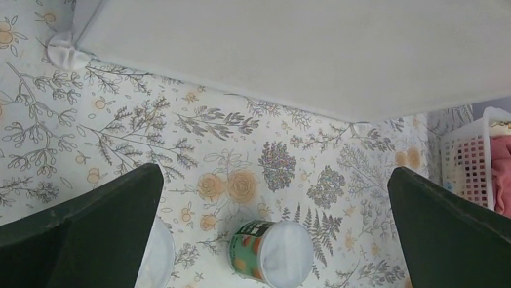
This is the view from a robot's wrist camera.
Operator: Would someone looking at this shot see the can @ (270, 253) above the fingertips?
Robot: no
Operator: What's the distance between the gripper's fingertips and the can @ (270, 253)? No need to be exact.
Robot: 247 mm
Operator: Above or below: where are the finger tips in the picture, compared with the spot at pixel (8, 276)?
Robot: above
